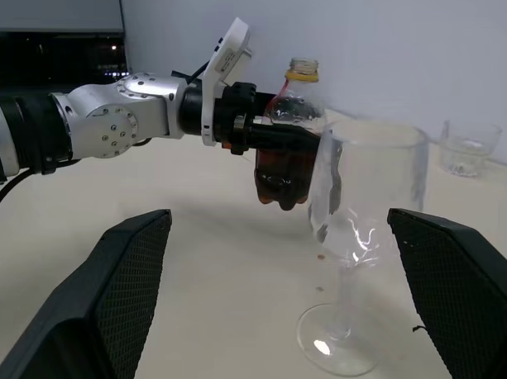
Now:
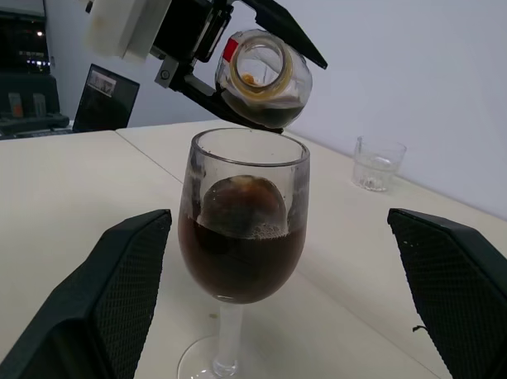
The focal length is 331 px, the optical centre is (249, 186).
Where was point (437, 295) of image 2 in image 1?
on the gripper
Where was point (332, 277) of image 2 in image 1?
hidden
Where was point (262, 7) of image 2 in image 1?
moved
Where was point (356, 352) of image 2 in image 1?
hidden
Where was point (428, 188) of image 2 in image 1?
out of view
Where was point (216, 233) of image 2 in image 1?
moved
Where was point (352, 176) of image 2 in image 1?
[437, 162]
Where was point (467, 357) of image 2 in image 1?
on the gripper
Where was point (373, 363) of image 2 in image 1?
hidden
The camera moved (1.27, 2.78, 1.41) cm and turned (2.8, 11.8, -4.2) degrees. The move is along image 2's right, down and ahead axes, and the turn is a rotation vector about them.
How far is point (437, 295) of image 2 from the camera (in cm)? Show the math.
In image 1: it moves with the camera, so can't triangulate
Depth ≈ 7.7 cm
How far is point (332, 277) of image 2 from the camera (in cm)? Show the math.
In image 1: hidden, so can't triangulate
Depth ≈ 36.0 cm
